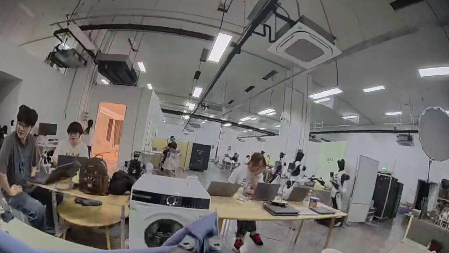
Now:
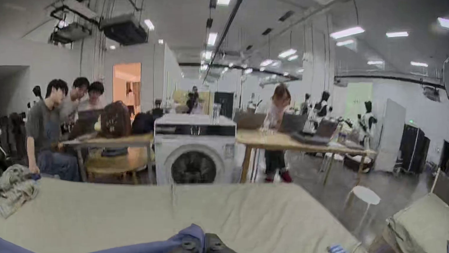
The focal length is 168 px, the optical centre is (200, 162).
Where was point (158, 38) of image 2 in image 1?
[147, 82]
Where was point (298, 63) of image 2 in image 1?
[276, 119]
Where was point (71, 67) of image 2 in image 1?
[60, 93]
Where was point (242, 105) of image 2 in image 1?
[218, 157]
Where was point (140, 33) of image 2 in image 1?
[131, 75]
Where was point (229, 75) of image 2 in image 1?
[208, 126]
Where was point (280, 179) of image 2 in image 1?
[251, 241]
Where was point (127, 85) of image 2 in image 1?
[110, 122]
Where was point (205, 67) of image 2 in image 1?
[187, 117]
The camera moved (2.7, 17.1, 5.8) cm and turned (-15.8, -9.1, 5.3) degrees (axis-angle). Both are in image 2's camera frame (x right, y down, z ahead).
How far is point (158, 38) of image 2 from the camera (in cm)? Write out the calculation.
Same point in image 1: (147, 82)
Lens distortion: too large to triangulate
Estimated depth ~ 564.2 cm
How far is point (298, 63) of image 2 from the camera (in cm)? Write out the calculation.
Same point in image 1: (276, 119)
Lens distortion: too large to triangulate
Estimated depth ~ 535.7 cm
